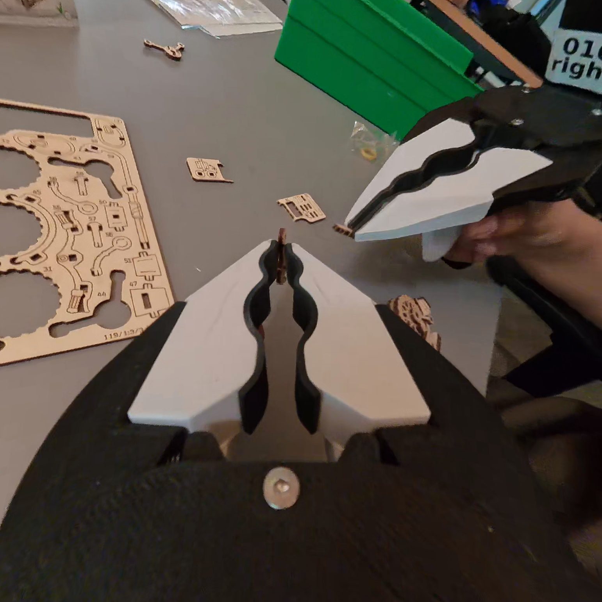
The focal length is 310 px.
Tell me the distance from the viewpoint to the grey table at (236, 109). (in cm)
28.7 centimetres
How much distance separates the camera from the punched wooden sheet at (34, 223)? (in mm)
154 millimetres
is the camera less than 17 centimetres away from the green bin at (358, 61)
nope
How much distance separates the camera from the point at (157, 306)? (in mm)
164 millimetres
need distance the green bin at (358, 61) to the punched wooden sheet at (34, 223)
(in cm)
38.6 centimetres
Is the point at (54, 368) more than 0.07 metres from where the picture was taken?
yep
